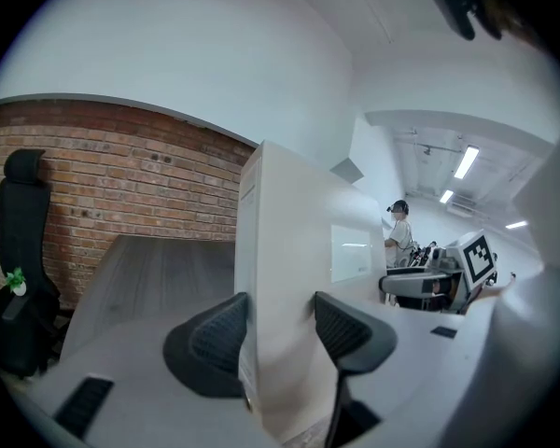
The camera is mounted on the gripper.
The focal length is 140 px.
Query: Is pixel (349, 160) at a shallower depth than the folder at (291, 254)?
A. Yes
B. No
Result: B. No
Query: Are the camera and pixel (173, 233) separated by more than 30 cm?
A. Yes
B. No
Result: A. Yes
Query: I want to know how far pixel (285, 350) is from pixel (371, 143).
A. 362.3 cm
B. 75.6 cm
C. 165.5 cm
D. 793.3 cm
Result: C. 165.5 cm
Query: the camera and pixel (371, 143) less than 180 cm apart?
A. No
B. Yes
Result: B. Yes
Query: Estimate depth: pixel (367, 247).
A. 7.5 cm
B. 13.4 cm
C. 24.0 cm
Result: B. 13.4 cm
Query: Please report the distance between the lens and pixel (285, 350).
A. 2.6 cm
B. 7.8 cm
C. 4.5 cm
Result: B. 7.8 cm
